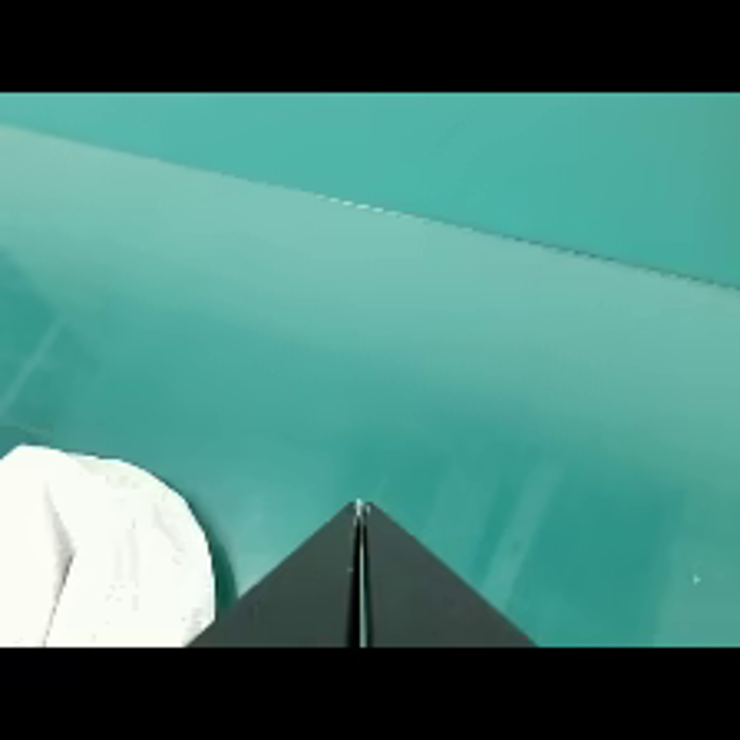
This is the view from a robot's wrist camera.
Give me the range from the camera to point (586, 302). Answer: Roughly 66.3 centimetres.
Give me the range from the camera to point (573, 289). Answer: Roughly 67.1 centimetres.
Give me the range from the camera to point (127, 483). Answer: Roughly 61.5 centimetres.
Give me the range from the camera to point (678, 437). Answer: Roughly 59.5 centimetres.
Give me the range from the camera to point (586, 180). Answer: Roughly 61.9 centimetres.
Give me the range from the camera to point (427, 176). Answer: Roughly 68.5 centimetres.
